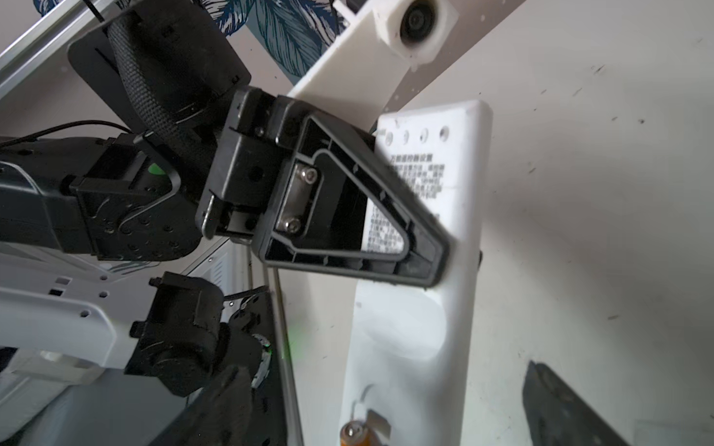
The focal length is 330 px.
how about the spot at pixel (497,70), is it farther than 79 centimetres from the camera Answer: No
how about the spot at pixel (232,62), is it farther than 40 centimetres from the camera Answer: No
how about the spot at pixel (571,428), is it farther than 20 centimetres from the camera Answer: No
how about the spot at pixel (58,283), is it farther than 40 centimetres from the camera Answer: No
